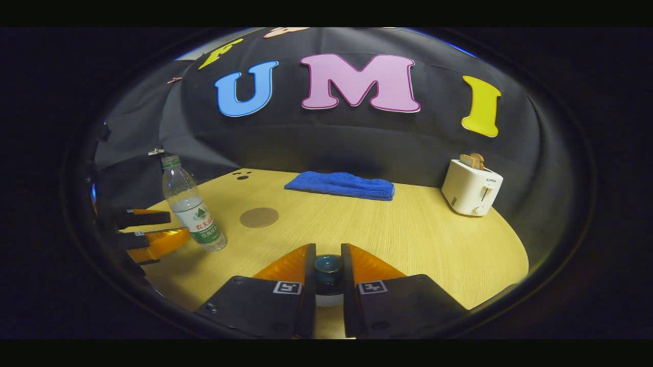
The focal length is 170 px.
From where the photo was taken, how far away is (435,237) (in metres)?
0.320

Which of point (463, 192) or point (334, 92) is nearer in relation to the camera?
point (463, 192)

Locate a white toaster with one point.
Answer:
(472, 186)

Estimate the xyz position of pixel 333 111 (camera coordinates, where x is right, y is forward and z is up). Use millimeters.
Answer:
(21, 517, 301)

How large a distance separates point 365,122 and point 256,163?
1.794 ft

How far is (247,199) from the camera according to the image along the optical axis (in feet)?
1.685

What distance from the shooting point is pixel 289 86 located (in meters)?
0.481

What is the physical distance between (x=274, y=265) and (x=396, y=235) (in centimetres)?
32.4

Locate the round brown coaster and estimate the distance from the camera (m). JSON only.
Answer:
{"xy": [259, 217], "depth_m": 0.414}

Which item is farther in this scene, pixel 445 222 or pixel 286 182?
pixel 286 182

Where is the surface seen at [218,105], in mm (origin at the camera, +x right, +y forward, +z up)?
(-524, 558, 449)

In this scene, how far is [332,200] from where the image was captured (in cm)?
51.6

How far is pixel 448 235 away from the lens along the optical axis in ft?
1.032

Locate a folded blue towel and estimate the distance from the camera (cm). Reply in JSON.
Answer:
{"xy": [341, 184], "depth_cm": 59.5}

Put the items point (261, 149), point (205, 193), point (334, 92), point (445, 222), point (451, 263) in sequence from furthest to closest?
point (261, 149)
point (205, 193)
point (334, 92)
point (445, 222)
point (451, 263)

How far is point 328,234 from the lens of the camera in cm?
36.0

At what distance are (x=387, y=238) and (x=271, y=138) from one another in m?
0.604

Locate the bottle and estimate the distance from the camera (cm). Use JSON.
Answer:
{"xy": [193, 203], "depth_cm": 20.9}

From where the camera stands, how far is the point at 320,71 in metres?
0.425

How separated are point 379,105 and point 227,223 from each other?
0.621m

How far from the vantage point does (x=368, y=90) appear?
0.439m
